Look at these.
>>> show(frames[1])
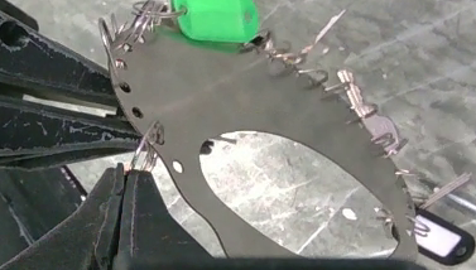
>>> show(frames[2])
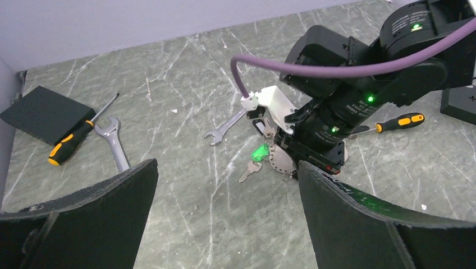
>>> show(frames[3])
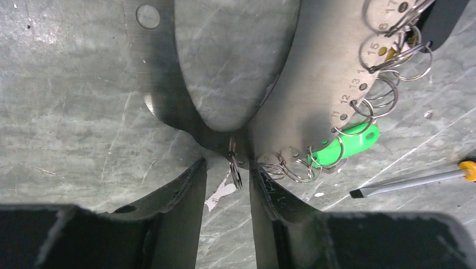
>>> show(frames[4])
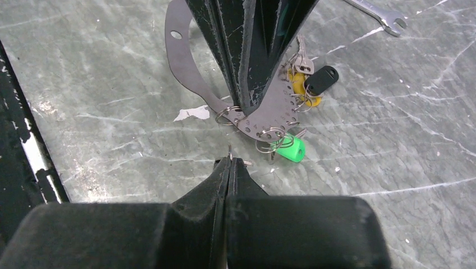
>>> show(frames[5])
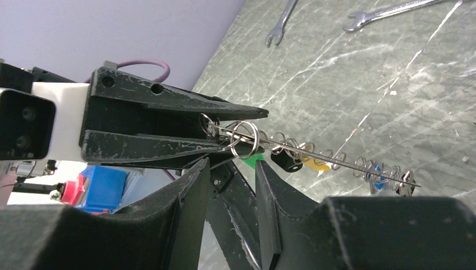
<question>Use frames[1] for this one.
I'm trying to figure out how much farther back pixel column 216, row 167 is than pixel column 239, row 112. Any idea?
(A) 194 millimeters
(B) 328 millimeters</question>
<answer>A</answer>
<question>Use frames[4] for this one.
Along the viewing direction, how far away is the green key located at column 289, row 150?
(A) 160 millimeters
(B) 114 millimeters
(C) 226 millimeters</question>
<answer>C</answer>
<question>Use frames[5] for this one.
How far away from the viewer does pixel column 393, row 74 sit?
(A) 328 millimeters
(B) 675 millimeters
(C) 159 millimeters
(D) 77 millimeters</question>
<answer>A</answer>
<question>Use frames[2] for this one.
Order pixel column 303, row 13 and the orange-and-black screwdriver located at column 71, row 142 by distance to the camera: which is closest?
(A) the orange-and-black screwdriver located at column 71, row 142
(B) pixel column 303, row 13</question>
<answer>A</answer>
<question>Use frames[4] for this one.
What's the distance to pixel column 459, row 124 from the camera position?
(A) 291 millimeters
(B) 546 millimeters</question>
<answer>A</answer>
